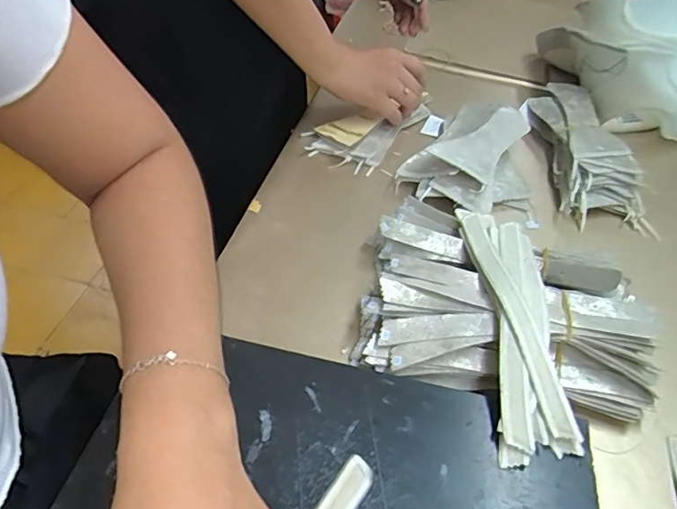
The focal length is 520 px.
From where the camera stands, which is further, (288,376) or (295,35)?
(295,35)

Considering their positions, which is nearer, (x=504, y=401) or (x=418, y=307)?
(x=504, y=401)

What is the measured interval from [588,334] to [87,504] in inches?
13.25

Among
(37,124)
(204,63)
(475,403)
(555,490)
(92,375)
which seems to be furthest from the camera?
(204,63)

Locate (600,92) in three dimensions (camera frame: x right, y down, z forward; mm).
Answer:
(312, -192, 608)

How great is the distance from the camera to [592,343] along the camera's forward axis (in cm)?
36.6

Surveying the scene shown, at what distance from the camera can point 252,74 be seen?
1.745 feet

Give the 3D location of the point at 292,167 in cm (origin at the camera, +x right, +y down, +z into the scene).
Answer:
(-4.9, -9.3, 55.2)

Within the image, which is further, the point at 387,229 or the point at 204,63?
the point at 204,63

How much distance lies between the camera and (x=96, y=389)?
38.2 centimetres

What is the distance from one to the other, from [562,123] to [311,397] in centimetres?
44.3

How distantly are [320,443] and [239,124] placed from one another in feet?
1.25

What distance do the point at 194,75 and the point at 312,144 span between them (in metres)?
0.14

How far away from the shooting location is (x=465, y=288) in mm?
396

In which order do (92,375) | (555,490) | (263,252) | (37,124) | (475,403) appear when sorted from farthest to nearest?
(263,252), (92,375), (475,403), (555,490), (37,124)

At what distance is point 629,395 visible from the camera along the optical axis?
1.186 feet

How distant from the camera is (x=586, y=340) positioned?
0.37 m

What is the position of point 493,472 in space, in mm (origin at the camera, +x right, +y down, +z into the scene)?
(94, 133, 313)

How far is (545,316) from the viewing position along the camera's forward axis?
363mm

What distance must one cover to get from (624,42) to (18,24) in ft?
2.22

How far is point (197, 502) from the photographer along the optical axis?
21.1 centimetres

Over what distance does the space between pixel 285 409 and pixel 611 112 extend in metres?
0.53

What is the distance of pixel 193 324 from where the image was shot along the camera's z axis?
266mm
